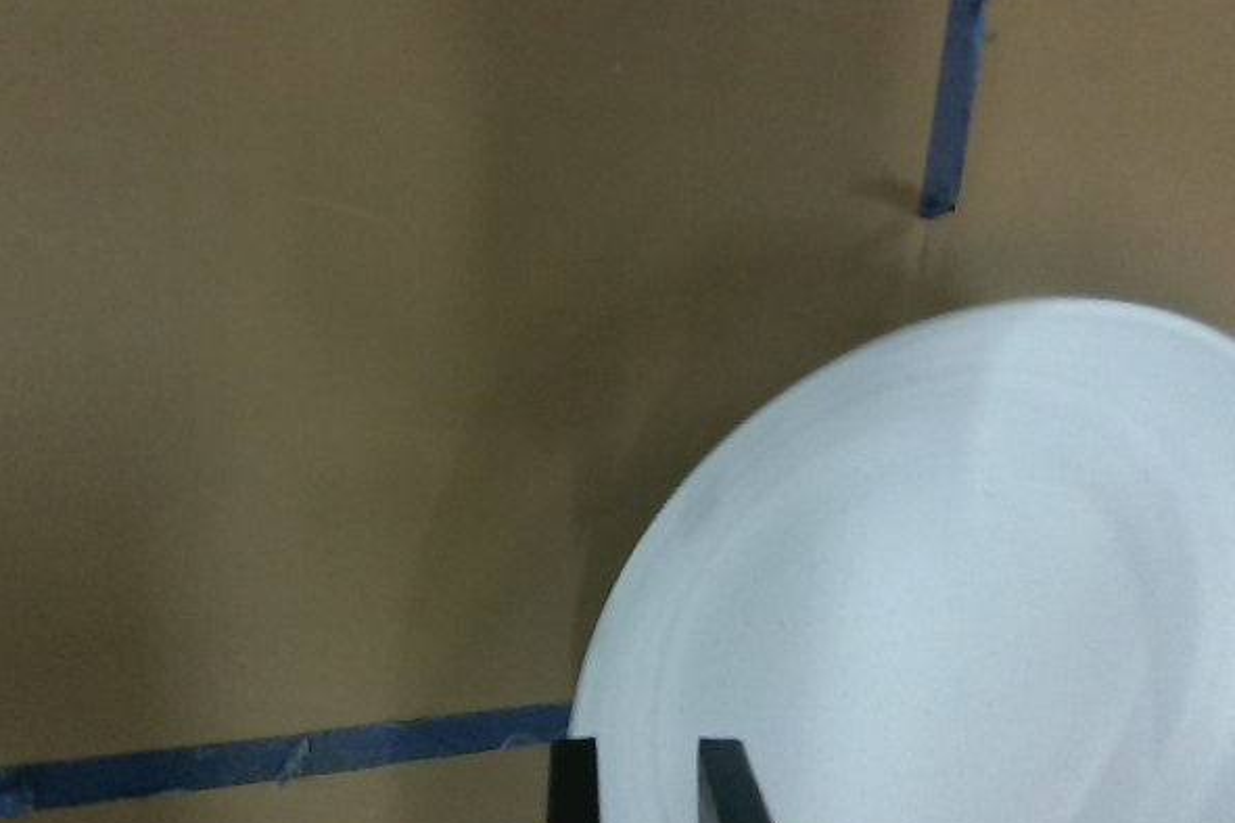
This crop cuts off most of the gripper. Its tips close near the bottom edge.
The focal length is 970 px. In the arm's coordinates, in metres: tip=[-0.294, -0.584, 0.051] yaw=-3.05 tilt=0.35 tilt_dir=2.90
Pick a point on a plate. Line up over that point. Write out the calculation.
Plate: at (939, 581)
Going straight down, the gripper lands at: (546, 662)
Offset right in the image: about 0.097 m
Offset up in the image: about 0.008 m
Image right, in the arm's axes = (cos(yaw), sin(yaw)) = (cos(-3.05), sin(-3.05)) = (-0.996, -0.091)
Image up, in the arm's axes = (-sin(yaw), cos(yaw)) = (0.091, -0.996)
Move = offset right * image right + offset up * image up = 0.097 * (-0.996, -0.091) + 0.008 * (0.091, -0.996) = (-0.096, -0.017) m
Goal = tip + move = (-0.294, -0.584) + (-0.096, -0.017) = (-0.390, -0.601) m
Distance to move = sqrt((-0.096)^2 + (-0.017)^2) = 0.097 m
Lined up already (within 0.02 m)? 0.097 >= 0.02, so no
